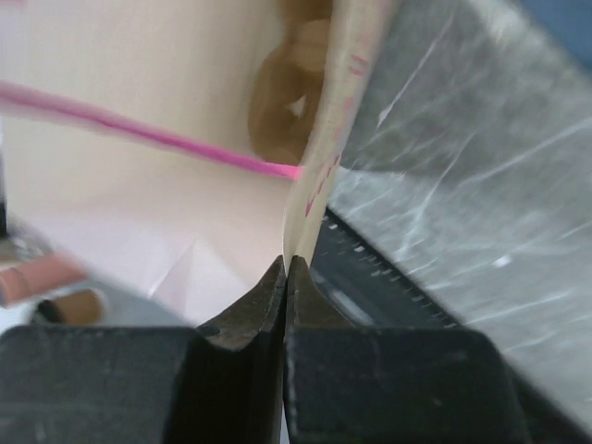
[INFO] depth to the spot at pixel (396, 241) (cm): 38
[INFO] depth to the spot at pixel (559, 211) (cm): 31
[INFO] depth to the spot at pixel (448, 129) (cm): 33
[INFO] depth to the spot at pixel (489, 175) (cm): 33
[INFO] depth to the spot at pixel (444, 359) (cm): 3
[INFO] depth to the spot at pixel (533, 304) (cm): 33
